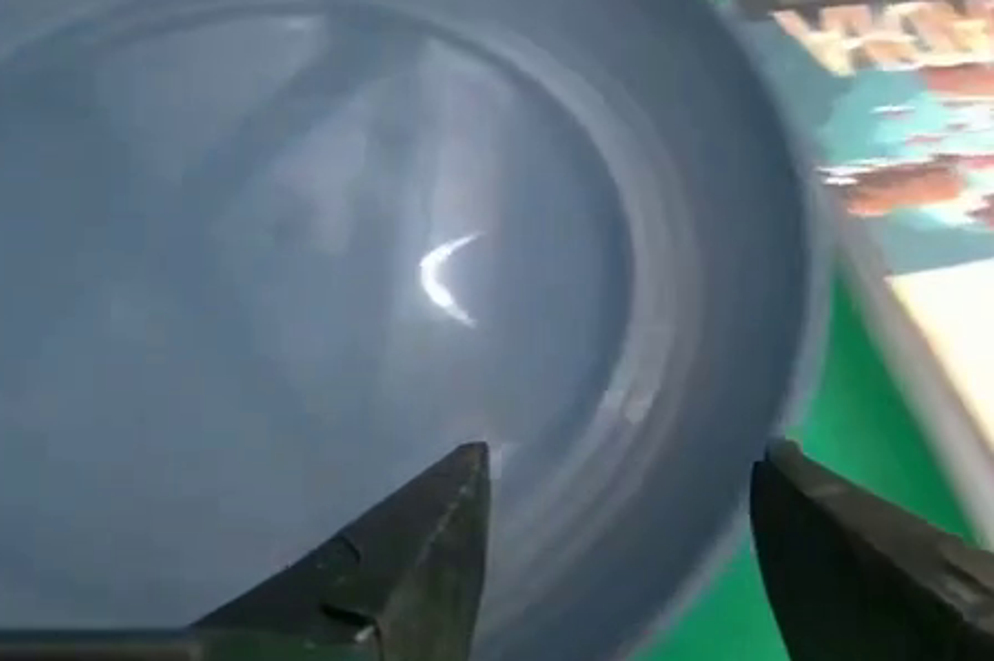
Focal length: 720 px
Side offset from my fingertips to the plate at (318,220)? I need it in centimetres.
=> left: 6.3cm
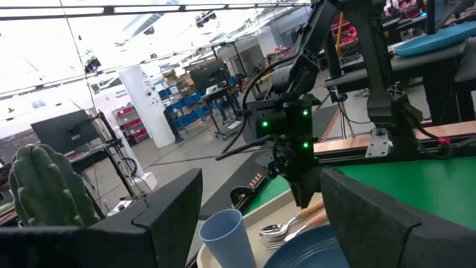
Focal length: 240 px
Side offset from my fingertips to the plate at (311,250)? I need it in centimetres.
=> right: 12.6cm
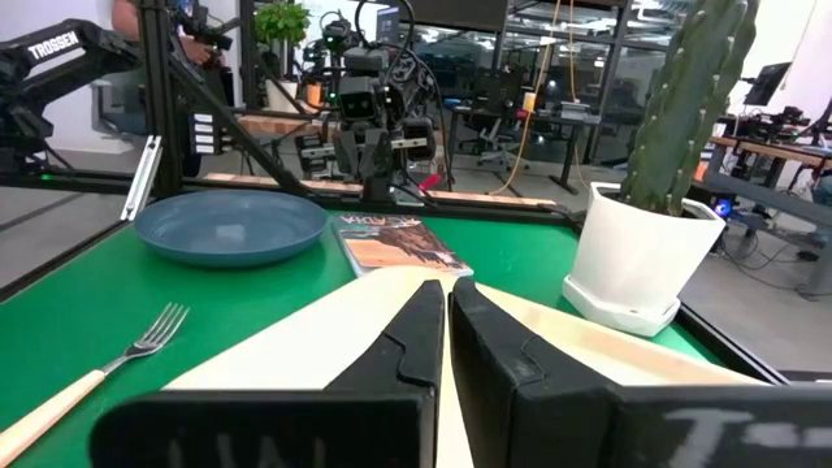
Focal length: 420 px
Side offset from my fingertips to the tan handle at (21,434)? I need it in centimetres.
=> left: 25.7cm
